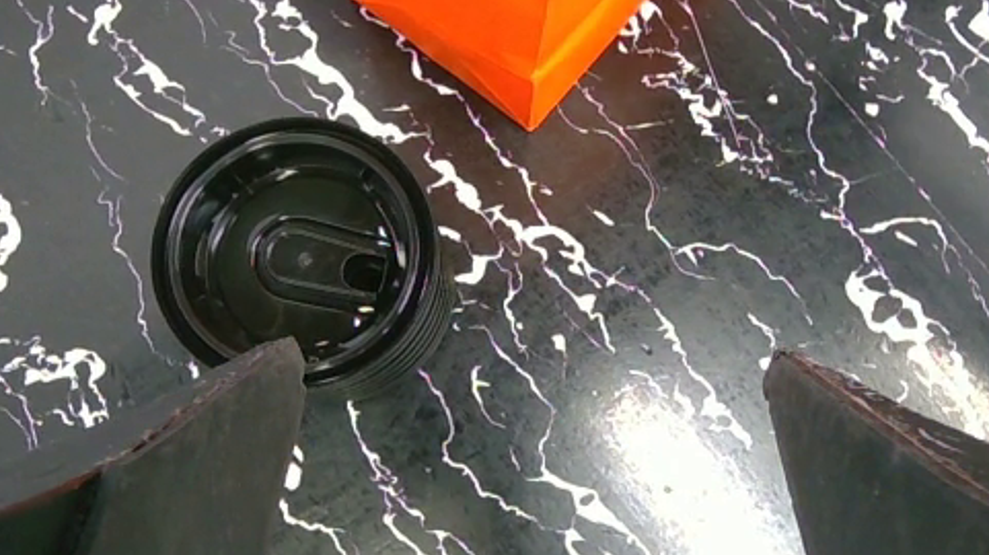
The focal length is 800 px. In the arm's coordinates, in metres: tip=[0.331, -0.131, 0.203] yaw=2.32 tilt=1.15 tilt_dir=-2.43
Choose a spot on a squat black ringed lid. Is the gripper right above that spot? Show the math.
Squat black ringed lid: pixel (297, 229)
Going straight down, the gripper lands at: (510, 443)
Gap right in the image ≈ -0.076 m
Gap up in the image ≈ 0.065 m
Image right, in the arm's axes = (cos(yaw), sin(yaw)) = (cos(2.32), sin(2.32)) = (-0.681, 0.732)
Image up, in the arm's axes = (-sin(yaw), cos(yaw)) = (-0.732, -0.681)
Move = gap right × image right + gap up × image up = -0.076 × (-0.681, 0.732) + 0.065 × (-0.732, -0.681) = (0.004, -0.100) m
Target = tip + move = (0.331, -0.131) + (0.004, -0.100) = (0.335, -0.231) m
Distance to move = √(0.004² + (-0.100)²) = 0.100 m
Lined up (within 0.02 m)? 0.100 ≥ 0.02, so no
